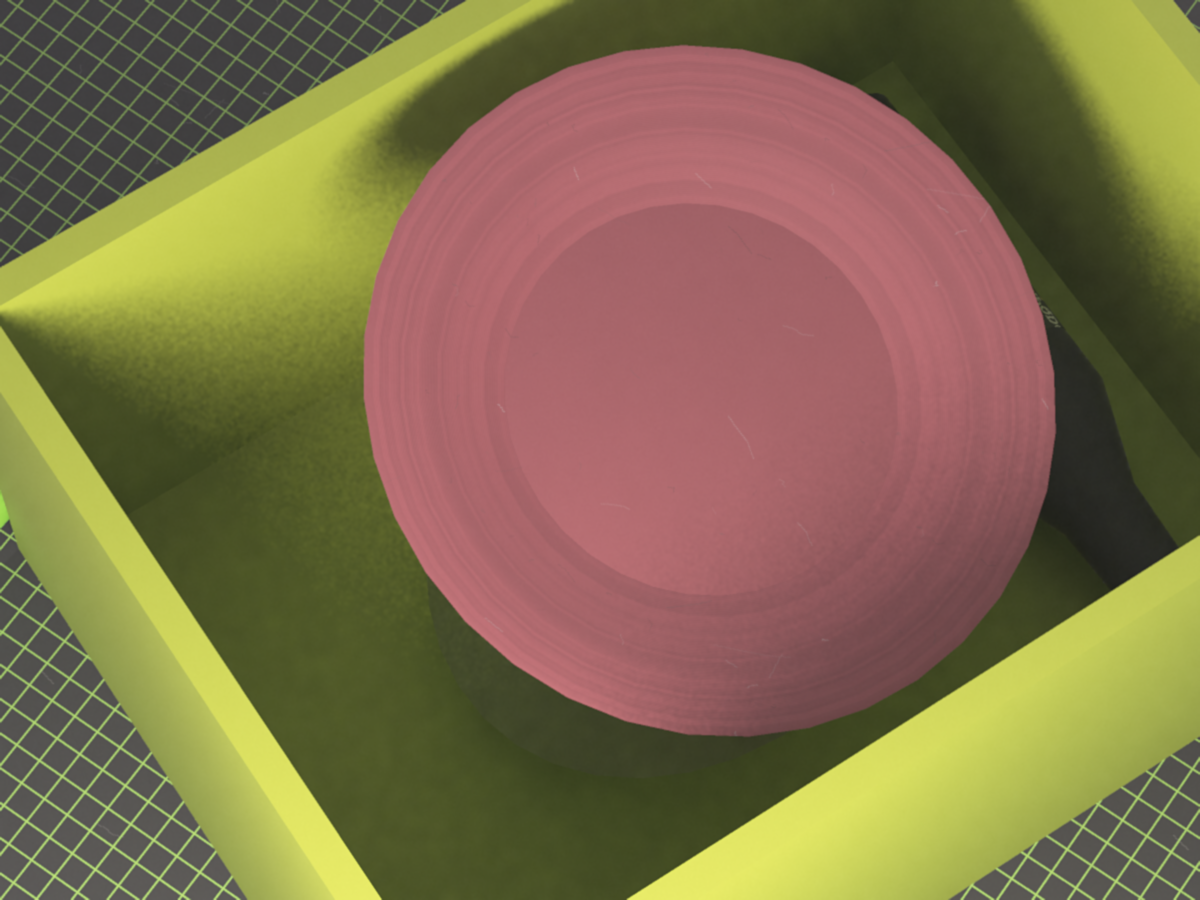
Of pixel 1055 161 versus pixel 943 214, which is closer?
pixel 943 214

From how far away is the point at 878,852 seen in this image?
1379 mm

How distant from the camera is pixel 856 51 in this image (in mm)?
1608

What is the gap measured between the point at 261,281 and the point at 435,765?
0.637 ft

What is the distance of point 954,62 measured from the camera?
1.580 m

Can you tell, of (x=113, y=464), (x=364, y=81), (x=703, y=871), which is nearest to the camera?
(x=703, y=871)

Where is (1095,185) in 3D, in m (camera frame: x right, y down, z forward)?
(0.180, -0.096, 1.521)

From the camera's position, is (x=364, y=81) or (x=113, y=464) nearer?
(x=364, y=81)

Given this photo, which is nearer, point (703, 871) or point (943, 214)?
point (703, 871)

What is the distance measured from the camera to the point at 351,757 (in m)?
1.526

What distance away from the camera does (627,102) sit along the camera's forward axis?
140.2cm

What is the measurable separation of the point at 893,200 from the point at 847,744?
22.3cm

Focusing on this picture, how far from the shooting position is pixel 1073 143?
151.8 cm

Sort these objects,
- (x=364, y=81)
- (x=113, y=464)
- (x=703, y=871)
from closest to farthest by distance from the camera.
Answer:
(x=703, y=871)
(x=364, y=81)
(x=113, y=464)

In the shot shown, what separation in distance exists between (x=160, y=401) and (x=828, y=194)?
0.255 m

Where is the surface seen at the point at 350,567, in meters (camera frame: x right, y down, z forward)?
(-0.092, 0.044, 1.555)

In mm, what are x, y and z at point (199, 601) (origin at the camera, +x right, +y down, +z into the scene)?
(-148, 56, 1549)

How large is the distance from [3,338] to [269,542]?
22.9cm

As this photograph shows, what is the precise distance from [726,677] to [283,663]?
0.235 m

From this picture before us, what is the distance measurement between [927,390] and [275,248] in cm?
23.0

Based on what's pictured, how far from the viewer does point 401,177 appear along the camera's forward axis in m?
1.457

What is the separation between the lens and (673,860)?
4.963 ft

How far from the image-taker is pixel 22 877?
1.510 meters
